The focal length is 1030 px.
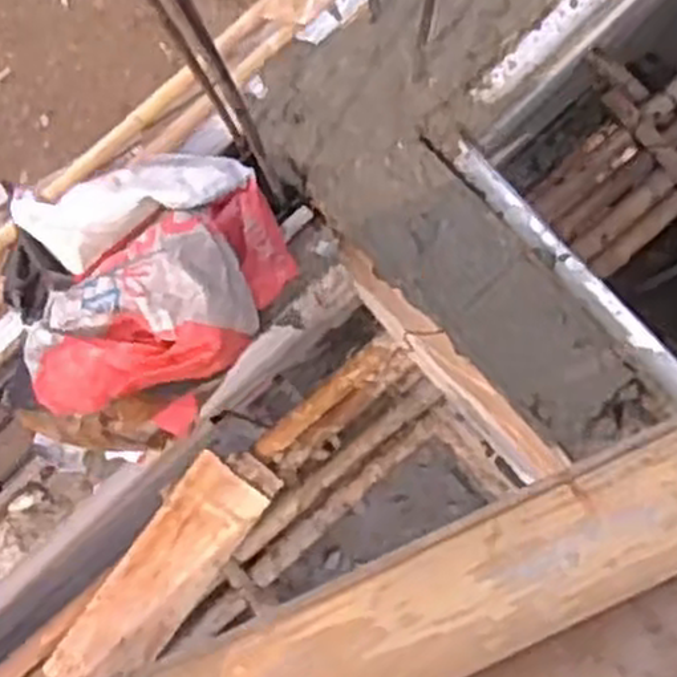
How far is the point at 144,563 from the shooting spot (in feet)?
8.028

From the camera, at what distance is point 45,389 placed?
0.830 meters

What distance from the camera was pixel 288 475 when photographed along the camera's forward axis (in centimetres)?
251.0

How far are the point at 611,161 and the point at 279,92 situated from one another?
1713 millimetres

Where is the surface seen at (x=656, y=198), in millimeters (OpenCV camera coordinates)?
(752, -332, 2467)

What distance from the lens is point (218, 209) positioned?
88.5 cm

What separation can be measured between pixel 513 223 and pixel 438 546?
585mm

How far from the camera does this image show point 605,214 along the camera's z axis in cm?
249.7

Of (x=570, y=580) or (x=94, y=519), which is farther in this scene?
(x=94, y=519)

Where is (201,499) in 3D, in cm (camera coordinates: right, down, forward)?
(-32.8, 38.4, 246.9)

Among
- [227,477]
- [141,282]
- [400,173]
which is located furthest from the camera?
[227,477]

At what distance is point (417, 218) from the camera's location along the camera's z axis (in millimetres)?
938

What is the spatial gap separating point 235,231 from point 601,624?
0.535 metres

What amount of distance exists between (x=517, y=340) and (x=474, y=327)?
4.0 centimetres

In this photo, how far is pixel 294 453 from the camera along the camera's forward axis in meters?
2.519

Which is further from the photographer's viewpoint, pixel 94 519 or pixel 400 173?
pixel 94 519

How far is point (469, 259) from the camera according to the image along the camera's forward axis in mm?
941

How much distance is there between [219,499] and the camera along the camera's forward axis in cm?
245.6

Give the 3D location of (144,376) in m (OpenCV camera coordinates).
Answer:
(-0.151, 0.029, 0.801)

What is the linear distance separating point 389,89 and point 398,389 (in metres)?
1.588

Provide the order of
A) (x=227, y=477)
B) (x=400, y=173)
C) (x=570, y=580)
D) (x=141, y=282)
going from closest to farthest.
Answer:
(x=570, y=580) < (x=141, y=282) < (x=400, y=173) < (x=227, y=477)

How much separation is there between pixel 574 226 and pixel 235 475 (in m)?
1.013

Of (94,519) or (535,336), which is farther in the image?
(94,519)
